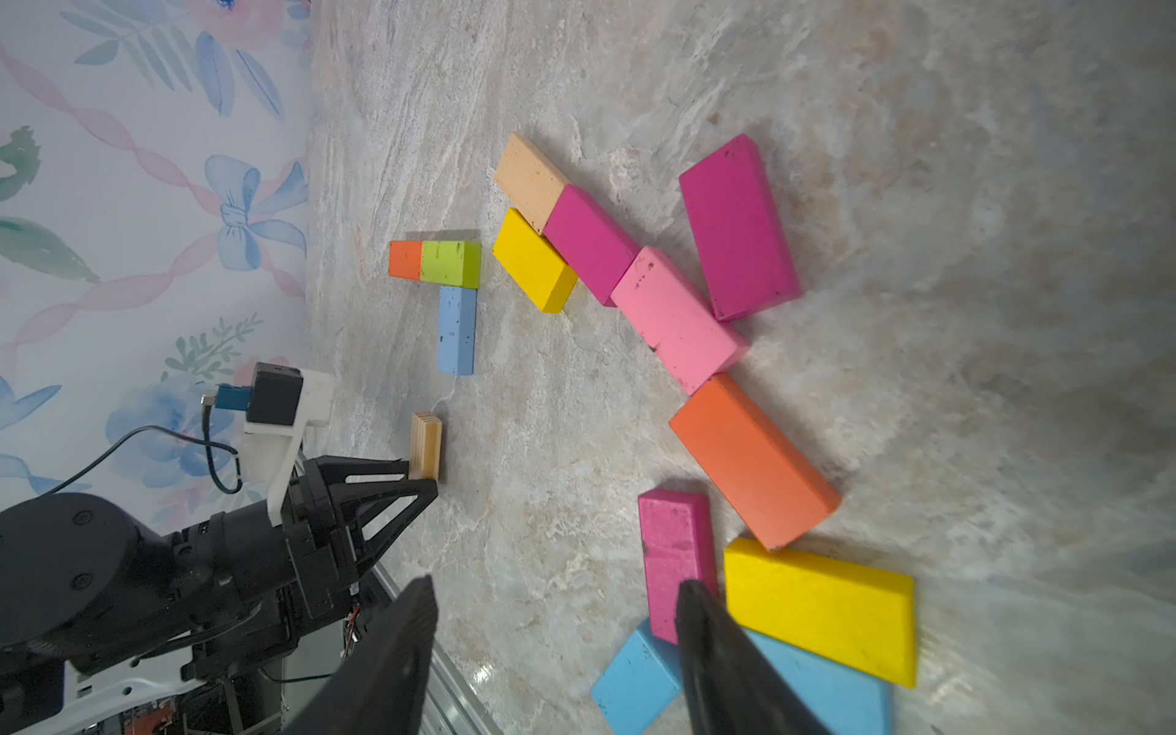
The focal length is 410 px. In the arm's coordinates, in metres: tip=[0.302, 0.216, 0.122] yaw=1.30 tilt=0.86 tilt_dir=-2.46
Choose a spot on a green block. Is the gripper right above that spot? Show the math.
Green block: at (449, 264)
Spot straight below the gripper: (730, 502)
Error right in the image: about -0.206 m
Error up in the image: about 0.118 m
Image right, in the arm's axes = (cos(yaw), sin(yaw)) = (cos(1.30), sin(1.30)) = (0.267, 0.964)
Image up, in the arm's axes = (-sin(yaw), cos(yaw)) = (-0.964, 0.267)
Move = error right * image right + error up * image up = -0.206 * (0.267, 0.964) + 0.118 * (-0.964, 0.267) = (-0.169, -0.167) m
Goal = tip + move = (0.302, 0.216) + (-0.169, -0.167) = (0.133, 0.049) m
Length of the move = sqrt((-0.169)^2 + (-0.167)^2) = 0.238 m
Lined up (within 0.02 m)? 0.238 >= 0.02, so no
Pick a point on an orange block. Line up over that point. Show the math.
Orange block: at (405, 259)
Spot straight below the gripper: (730, 502)
Error right in the image: about -0.274 m
Error up in the image: about 0.132 m
Image right, in the arm's axes = (cos(yaw), sin(yaw)) = (cos(1.30), sin(1.30)) = (0.267, 0.964)
Image up, in the arm's axes = (-sin(yaw), cos(yaw)) = (-0.964, 0.267)
Move = error right * image right + error up * image up = -0.274 * (0.267, 0.964) + 0.132 * (-0.964, 0.267) = (-0.200, -0.229) m
Goal = tip + move = (0.302, 0.216) + (-0.200, -0.229) = (0.102, -0.013) m
Length of the move = sqrt((-0.200)^2 + (-0.229)^2) = 0.304 m
Lined up to begin with (within 0.02 m)? 0.304 >= 0.02, so no
